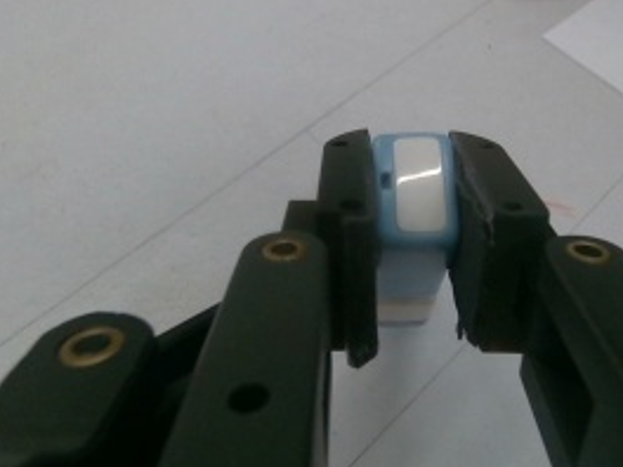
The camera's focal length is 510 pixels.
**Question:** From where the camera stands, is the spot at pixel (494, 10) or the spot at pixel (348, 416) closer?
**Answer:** spot at pixel (348, 416)

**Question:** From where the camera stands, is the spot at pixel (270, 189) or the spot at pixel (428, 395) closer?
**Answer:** spot at pixel (428, 395)

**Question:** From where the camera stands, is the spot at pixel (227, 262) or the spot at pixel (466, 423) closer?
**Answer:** spot at pixel (466, 423)

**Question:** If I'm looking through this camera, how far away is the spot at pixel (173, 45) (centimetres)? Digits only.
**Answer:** 20.9

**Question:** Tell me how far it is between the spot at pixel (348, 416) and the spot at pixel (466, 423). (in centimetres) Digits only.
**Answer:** 3.2

